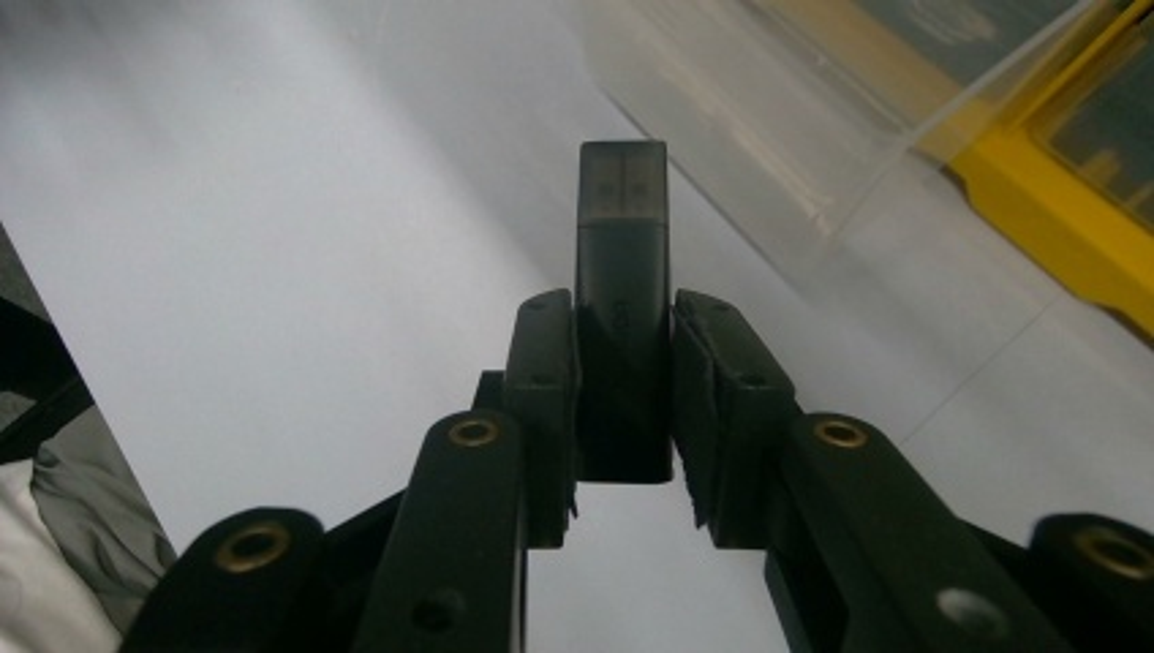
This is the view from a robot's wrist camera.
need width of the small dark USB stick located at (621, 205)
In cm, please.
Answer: 1.4 cm
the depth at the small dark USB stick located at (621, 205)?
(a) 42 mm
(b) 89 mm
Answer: b
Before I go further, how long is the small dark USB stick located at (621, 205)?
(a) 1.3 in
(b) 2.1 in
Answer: b
